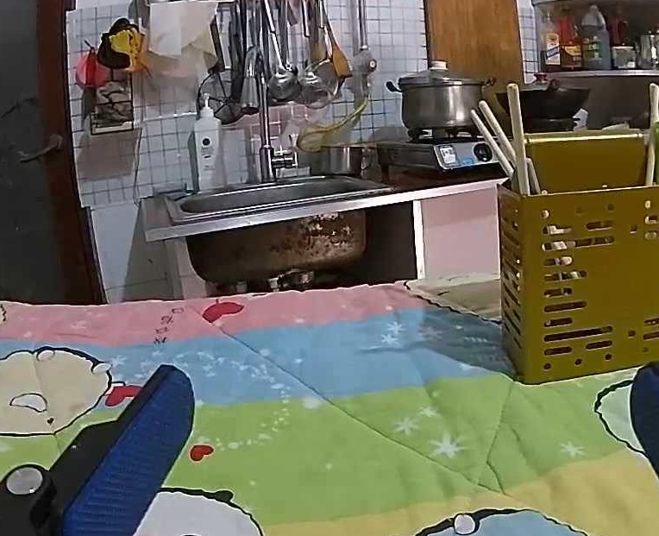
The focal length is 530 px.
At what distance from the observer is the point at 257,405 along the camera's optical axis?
1.124ft

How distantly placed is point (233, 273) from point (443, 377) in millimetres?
903

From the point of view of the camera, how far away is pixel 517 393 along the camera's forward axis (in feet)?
1.047

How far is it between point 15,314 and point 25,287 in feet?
3.801

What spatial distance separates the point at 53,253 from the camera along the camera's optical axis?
150.2cm

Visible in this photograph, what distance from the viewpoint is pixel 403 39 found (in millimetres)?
1713

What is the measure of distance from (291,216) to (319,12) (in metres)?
0.825

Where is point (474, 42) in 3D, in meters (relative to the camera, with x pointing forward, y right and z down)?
(1.791, 0.523, -0.831)

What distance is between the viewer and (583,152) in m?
0.366

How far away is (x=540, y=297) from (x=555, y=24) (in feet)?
6.591

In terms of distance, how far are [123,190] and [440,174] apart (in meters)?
0.930

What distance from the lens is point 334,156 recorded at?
5.320 ft

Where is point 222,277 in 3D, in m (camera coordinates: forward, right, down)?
(1.212, -0.247, 0.024)

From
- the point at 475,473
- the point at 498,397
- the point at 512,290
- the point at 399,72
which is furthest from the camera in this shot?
the point at 399,72

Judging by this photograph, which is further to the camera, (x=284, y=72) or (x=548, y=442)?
(x=284, y=72)

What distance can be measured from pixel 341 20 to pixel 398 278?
885 mm

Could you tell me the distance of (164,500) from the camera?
0.253m

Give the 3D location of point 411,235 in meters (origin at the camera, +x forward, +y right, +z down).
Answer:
(1.254, 0.195, -0.078)

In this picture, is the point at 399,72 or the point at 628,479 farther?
the point at 399,72

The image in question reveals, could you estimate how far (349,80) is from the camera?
5.385 ft

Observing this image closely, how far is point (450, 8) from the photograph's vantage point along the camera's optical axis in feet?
5.667

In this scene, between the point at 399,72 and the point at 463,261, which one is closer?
the point at 463,261

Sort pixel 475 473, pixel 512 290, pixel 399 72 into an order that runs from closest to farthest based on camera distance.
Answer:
pixel 475 473, pixel 512 290, pixel 399 72
